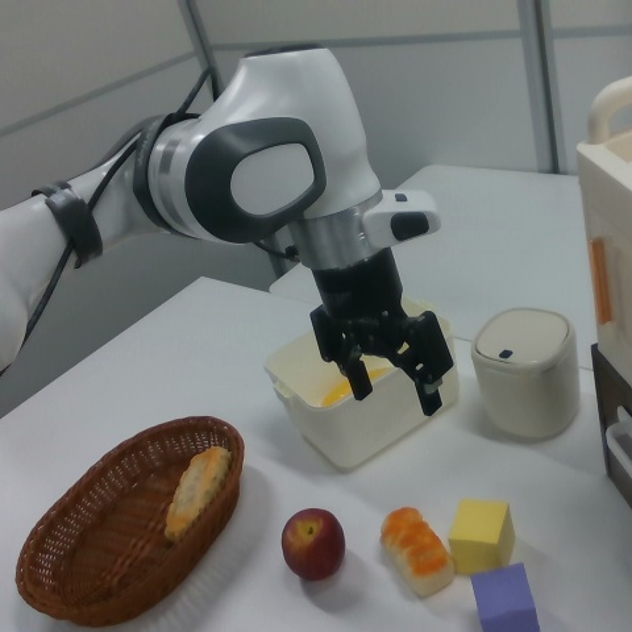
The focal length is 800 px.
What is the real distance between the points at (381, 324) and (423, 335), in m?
0.046
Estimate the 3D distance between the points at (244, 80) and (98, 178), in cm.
14.6
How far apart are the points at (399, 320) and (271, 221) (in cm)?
16.6
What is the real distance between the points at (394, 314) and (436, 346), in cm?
4.8
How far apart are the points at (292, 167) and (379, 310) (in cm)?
16.2
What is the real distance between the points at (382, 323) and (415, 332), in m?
0.039
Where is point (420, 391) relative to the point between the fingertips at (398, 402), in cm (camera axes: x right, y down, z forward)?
2.1, -1.5, -5.1
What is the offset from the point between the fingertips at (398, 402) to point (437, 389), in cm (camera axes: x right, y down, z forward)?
3.7, -1.7, -4.6
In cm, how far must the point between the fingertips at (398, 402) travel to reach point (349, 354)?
7.0
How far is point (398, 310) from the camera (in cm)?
72.0
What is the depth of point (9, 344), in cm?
51.4
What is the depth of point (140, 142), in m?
0.653
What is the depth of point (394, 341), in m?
0.727
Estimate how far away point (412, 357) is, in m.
0.733
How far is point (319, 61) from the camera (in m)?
0.623
